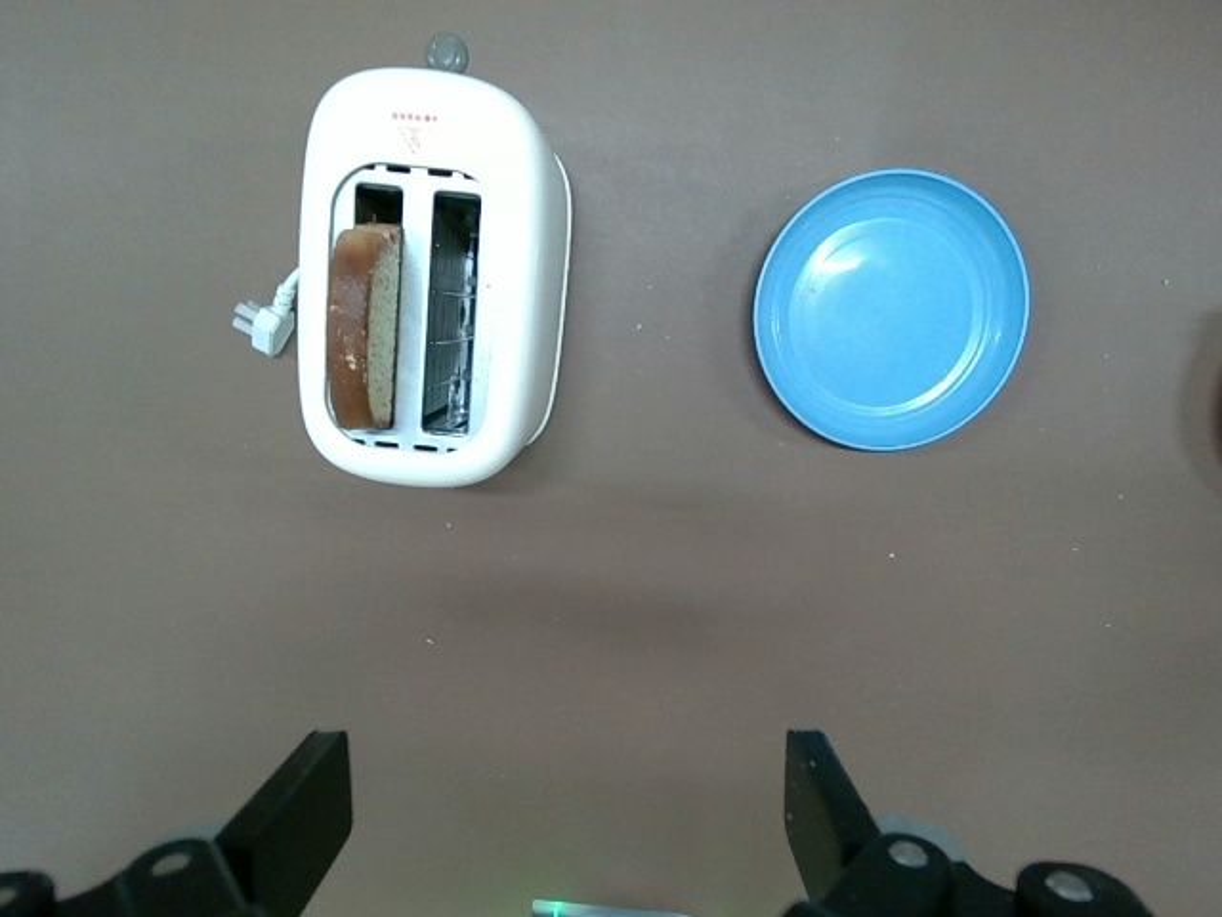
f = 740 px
Which is longer, physically speaking: the crusty brown bread slice or the blue plate at (x=892, y=297)?

the blue plate

Compared to the toaster, is the blue plate at (x=892, y=297) more to the left or to the right in this photo?

right

Where the crusty brown bread slice is the reference, is the blue plate at (x=892, y=297) right or left of it in the photo?

right

Answer farther or closer: relative to the camera, which way must the blue plate at (x=892, y=297) move to reach the crusty brown bread slice?

closer

